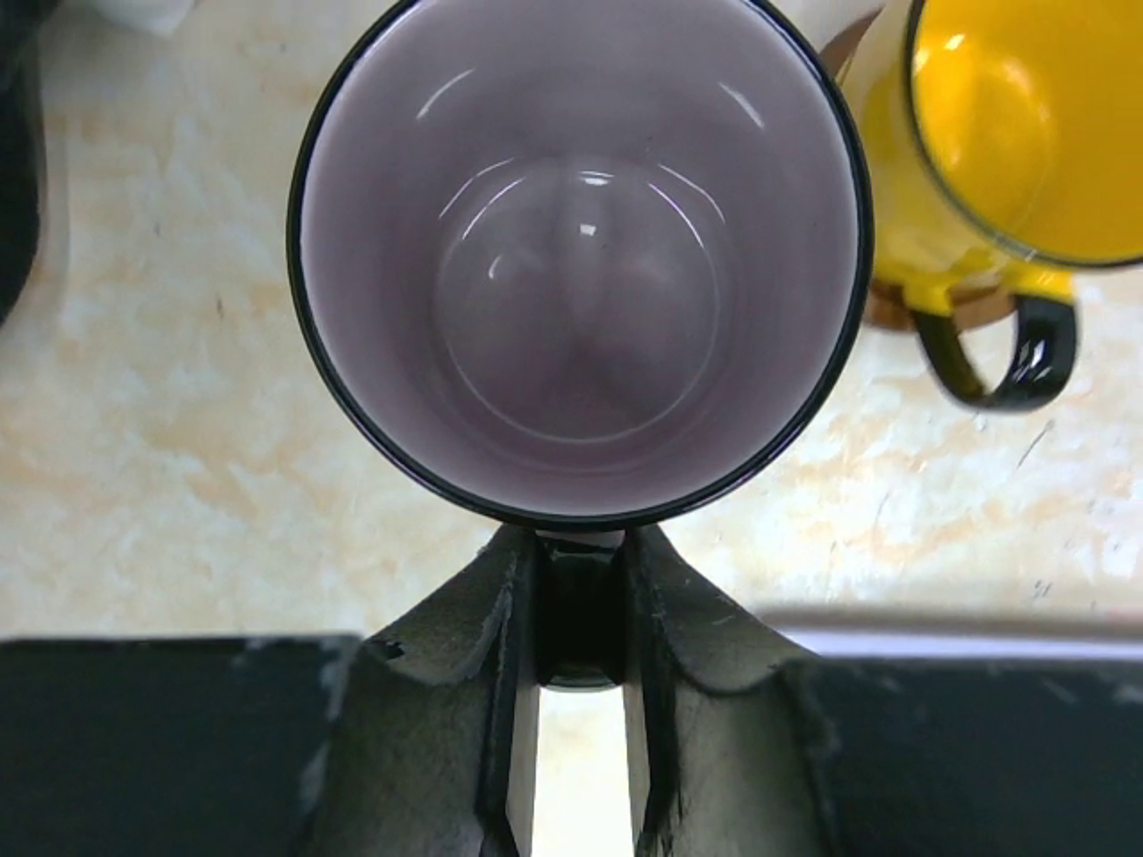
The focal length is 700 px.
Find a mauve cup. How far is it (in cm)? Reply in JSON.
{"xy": [581, 222], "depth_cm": 16.0}
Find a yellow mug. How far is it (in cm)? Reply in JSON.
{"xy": [997, 108], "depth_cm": 22.2}
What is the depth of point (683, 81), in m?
0.125
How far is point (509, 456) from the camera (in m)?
0.151
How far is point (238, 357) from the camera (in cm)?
24.7
